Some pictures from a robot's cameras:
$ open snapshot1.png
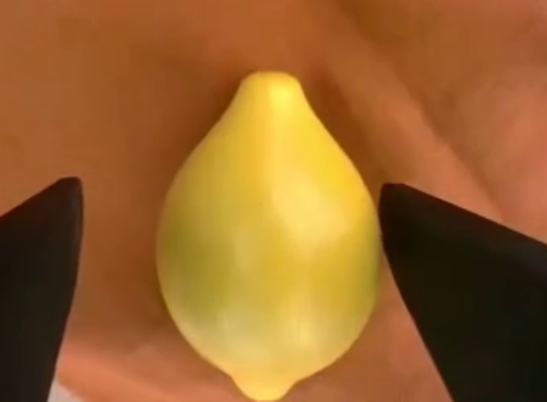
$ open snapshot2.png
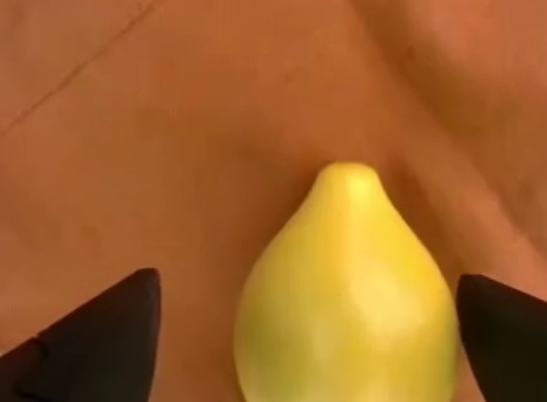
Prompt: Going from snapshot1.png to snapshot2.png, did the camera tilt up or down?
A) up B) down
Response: A) up

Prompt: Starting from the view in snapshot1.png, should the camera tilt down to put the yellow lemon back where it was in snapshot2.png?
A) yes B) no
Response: B) no

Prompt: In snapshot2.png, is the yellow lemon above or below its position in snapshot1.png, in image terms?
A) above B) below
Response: B) below

